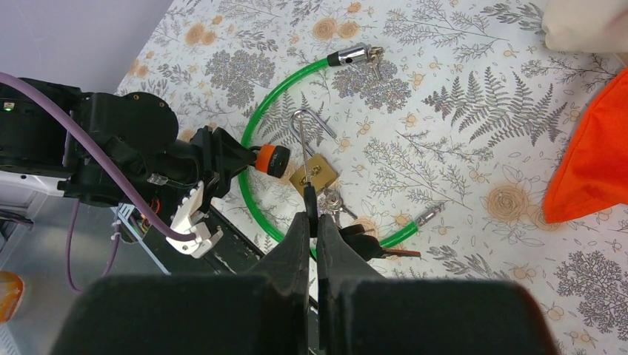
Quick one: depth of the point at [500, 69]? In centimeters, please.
The point at [500, 69] sits about 39.4cm away.
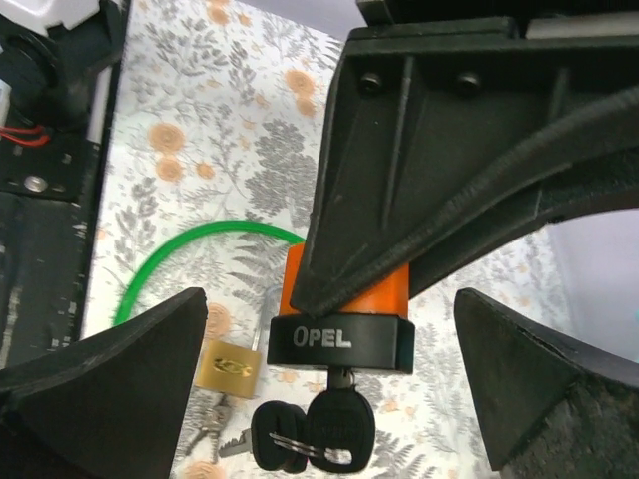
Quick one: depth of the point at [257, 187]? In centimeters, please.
The point at [257, 187] sits about 52.2cm away.
